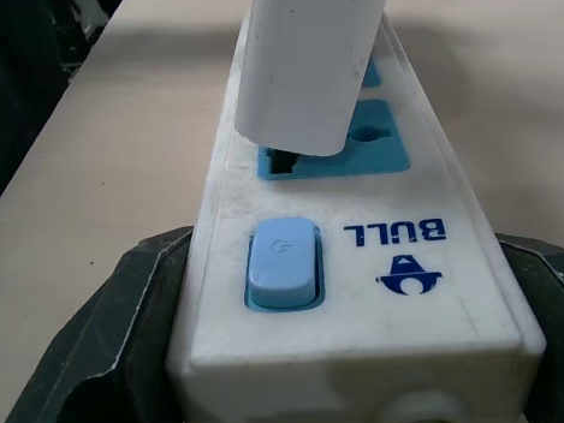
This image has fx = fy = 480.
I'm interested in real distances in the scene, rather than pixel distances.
From point (119,201) to point (263,225) it is 0.099 metres.
The distance separating the blue socket at (331,162) and point (358,35) is roughly 0.027 metres.
The camera's distance to point (119,201) is greater than its distance to the blue socket at (331,162) by 0.069 metres.
Measured from the camera, point (358,35) is 0.076 metres away.
Measured from the camera, point (345,83) is 0.081 metres away.
Point (263,191) is more remote from the camera than point (516,400) by 0.020 metres.
The estimated depth of point (357,201) from the camera is 0.086 metres.
The image puts point (263,225) at a depth of 0.079 metres.
